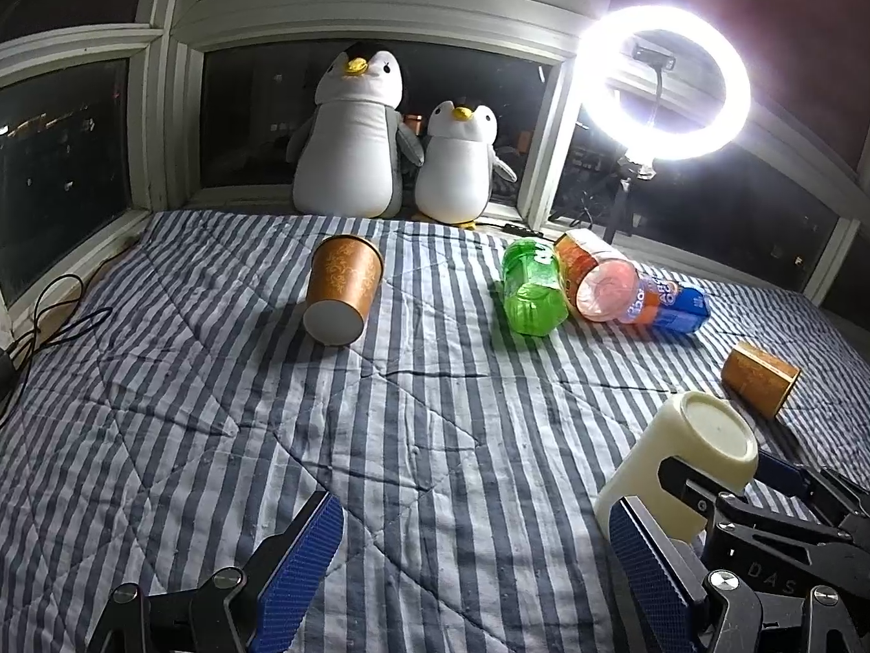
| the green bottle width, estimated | 5.8 centimetres |
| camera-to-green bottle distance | 37.7 centimetres |
